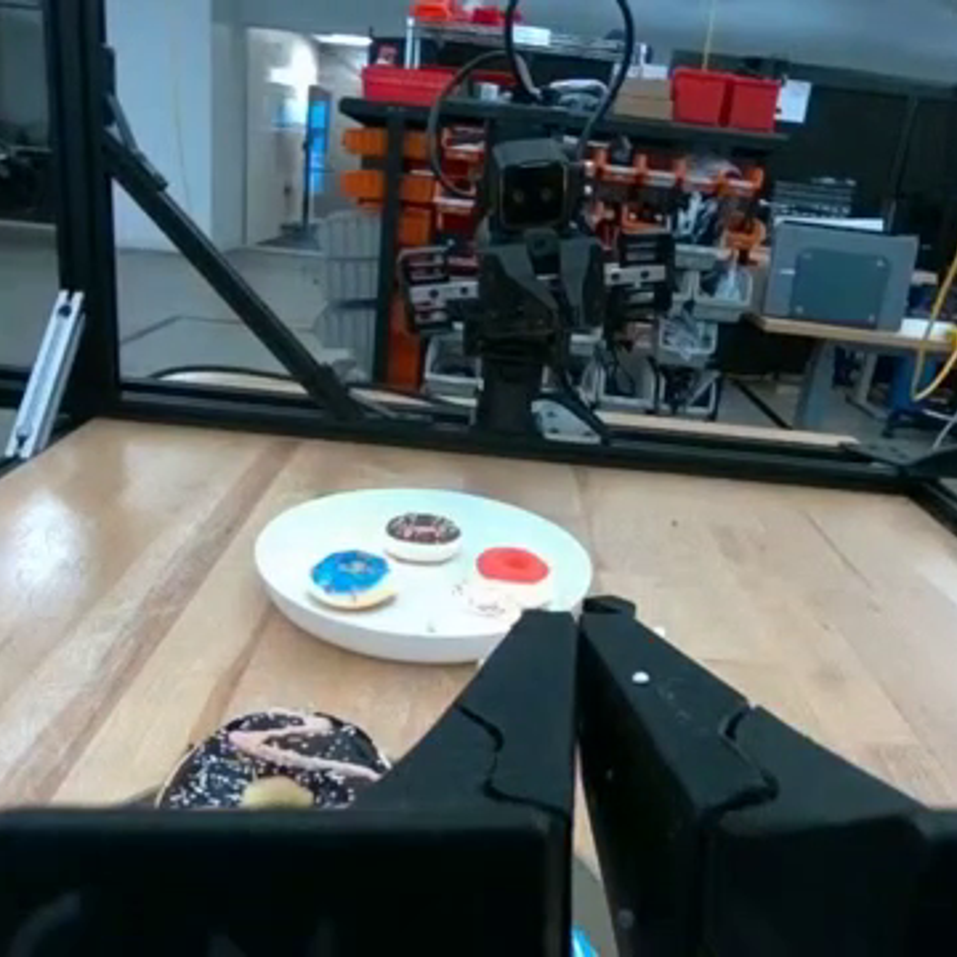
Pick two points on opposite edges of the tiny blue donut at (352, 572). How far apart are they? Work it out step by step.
Real size ≈ 3.9 cm
Edges: (312, 579), (386, 579)
Size in pixels = 386 − 312 = 74 px
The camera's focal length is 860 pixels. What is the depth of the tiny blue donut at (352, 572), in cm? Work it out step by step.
Distance from the camera = focal length × real size ÷ size in pixels = 860 × 3.9 ÷ 74 = 45.3 cm
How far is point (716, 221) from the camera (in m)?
2.149
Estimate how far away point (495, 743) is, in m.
0.068
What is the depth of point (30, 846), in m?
0.035
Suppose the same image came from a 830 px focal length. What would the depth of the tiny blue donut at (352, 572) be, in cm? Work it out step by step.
Distance from the camera = focal length × real size ÷ size in pixels = 830 × 3.9 ÷ 74 = 43.7 cm
